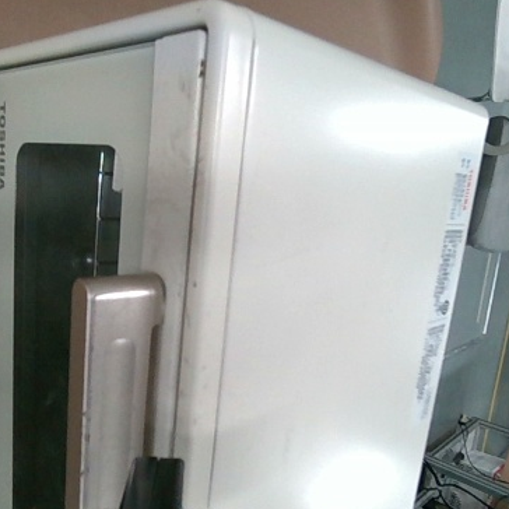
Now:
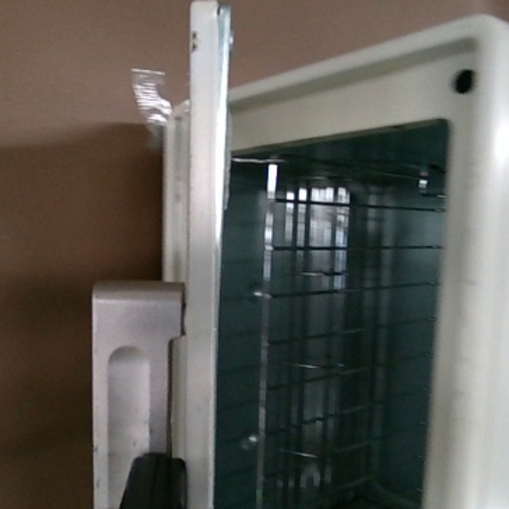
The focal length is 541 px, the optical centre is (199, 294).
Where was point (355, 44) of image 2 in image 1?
out of view
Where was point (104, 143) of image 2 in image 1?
out of view
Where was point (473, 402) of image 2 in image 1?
[193, 403]
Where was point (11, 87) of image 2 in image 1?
out of view
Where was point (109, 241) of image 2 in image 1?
out of view
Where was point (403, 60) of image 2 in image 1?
[151, 35]
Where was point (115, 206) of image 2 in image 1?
out of view
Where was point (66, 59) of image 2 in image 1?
out of view
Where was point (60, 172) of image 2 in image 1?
out of view
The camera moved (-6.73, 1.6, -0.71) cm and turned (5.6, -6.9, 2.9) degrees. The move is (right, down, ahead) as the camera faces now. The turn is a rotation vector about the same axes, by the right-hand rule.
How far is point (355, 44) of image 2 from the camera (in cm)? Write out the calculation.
Same point in image 1: out of view, so can't triangulate
Depth ~ 44.2 cm
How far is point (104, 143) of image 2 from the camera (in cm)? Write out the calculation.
Same point in image 1: out of view, so can't triangulate
Depth ~ 31.1 cm
